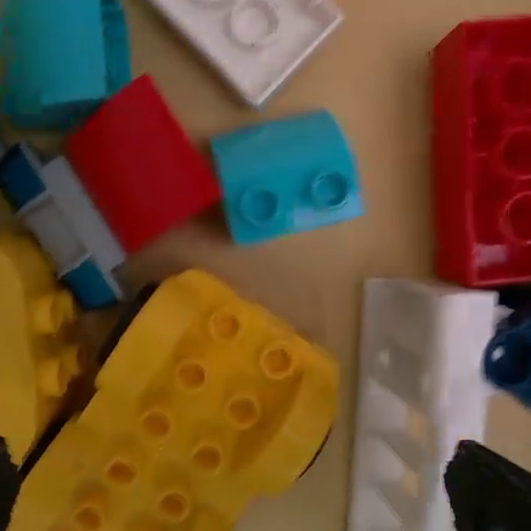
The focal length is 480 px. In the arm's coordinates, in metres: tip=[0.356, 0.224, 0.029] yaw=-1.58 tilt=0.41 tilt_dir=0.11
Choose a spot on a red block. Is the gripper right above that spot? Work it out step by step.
Red block: at (523, 148)
Where the gripper would land: (234, 421)
Error right in the image: about 0.073 m
Error up in the image: about 0.069 m
Image right, in the arm's axes = (cos(yaw), sin(yaw)) = (cos(-1.58), sin(-1.58)) = (-0.009, -1.000)
Image up, in the arm's axes = (-sin(yaw), cos(yaw)) = (1.000, -0.009)
Move = error right * image right + error up * image up = 0.073 * (-0.009, -1.000) + 0.069 * (1.000, -0.009) = (0.068, -0.074) m
Goal = tip + move = (0.356, 0.224) + (0.068, -0.074) = (0.424, 0.150) m
Distance to move = sqrt(0.068^2 + (-0.074)^2) = 0.100 m
Lined up (within 0.02 m)? 0.100 >= 0.02, so no
